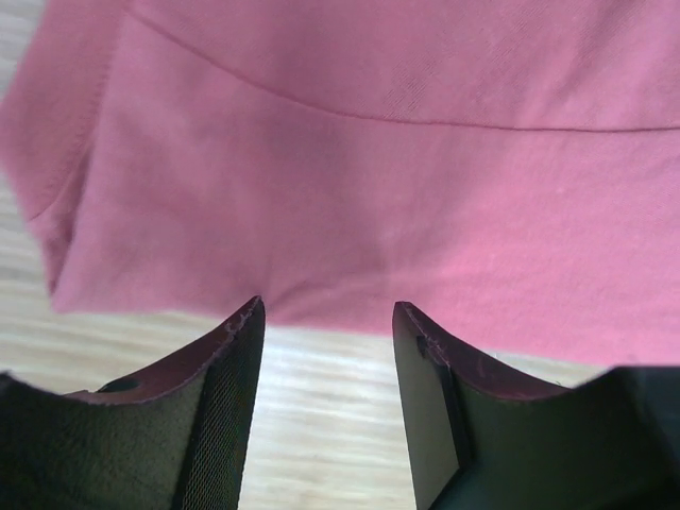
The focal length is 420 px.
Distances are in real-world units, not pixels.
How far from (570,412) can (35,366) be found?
0.21m

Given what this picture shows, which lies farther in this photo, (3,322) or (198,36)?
(3,322)

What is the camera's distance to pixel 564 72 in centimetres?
12.8

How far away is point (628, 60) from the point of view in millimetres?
127

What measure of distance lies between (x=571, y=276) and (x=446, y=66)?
10.0cm

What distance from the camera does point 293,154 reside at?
13.6 centimetres

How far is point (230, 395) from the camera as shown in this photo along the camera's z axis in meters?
0.10

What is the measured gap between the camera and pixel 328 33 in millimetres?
119

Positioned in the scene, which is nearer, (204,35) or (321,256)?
(204,35)

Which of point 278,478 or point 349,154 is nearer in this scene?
point 349,154

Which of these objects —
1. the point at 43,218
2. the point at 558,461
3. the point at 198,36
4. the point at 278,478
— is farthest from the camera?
the point at 278,478

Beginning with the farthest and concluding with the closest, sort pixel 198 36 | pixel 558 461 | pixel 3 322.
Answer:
1. pixel 3 322
2. pixel 198 36
3. pixel 558 461

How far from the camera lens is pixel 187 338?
0.571 feet

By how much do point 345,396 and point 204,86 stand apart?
146 mm

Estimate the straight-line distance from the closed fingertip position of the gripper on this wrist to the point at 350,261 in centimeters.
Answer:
1.9

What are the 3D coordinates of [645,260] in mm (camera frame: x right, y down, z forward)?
(123, 1, 167)

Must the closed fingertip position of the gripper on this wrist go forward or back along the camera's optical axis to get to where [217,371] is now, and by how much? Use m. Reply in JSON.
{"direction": "back", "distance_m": 0.061}

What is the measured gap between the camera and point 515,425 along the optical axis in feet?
0.17

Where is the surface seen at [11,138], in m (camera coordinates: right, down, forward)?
(-0.103, -0.037, 0.128)

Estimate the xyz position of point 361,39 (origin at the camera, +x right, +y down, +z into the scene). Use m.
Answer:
(0.006, -0.063, 0.120)

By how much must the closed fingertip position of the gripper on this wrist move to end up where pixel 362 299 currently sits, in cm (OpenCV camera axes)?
(1.2, -0.1, 1.9)

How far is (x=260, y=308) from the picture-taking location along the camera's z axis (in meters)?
0.14

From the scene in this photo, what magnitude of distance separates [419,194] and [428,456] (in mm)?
84

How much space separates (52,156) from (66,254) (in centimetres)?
3.7

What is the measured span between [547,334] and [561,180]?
7.4 cm

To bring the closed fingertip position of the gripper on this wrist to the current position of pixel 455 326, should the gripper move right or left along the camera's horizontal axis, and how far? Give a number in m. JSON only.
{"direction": "right", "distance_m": 0.052}

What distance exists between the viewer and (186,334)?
0.17 m
